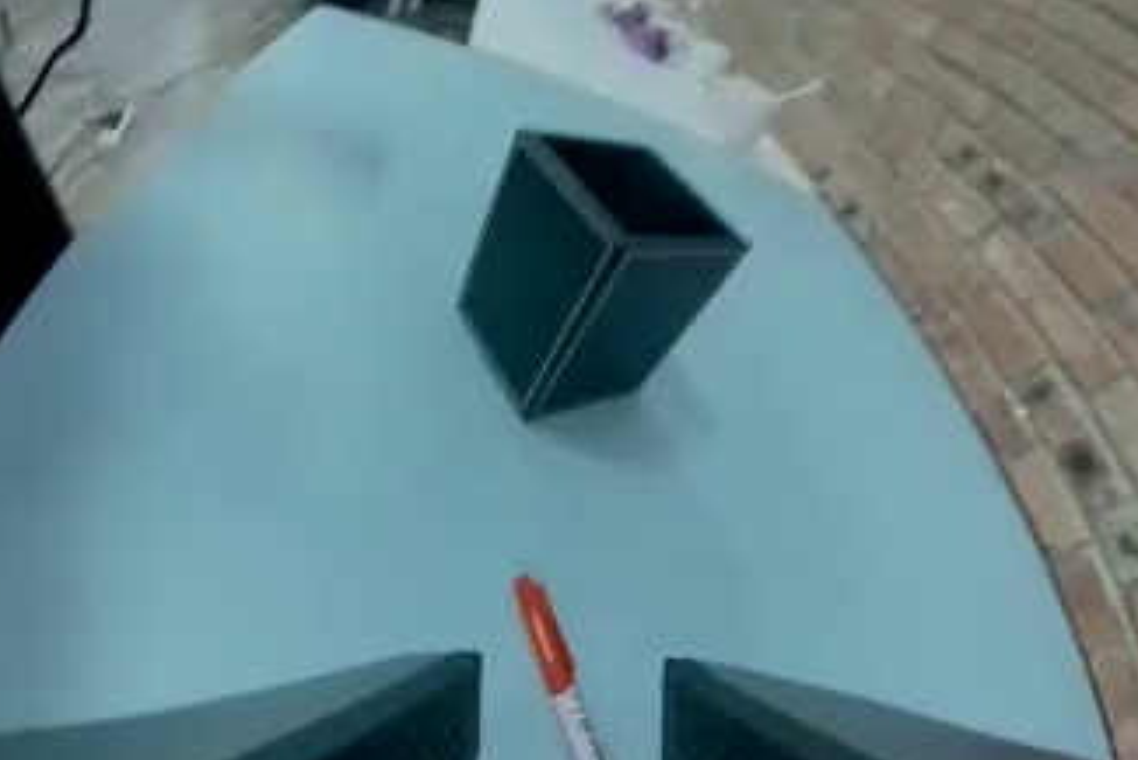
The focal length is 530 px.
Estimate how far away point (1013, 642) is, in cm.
31.0
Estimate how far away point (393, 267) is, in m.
0.29
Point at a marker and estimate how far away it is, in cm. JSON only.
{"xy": [551, 653], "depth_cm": 19.1}
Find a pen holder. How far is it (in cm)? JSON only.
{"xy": [600, 271], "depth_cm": 19.5}
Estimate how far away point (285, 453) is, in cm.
20.1
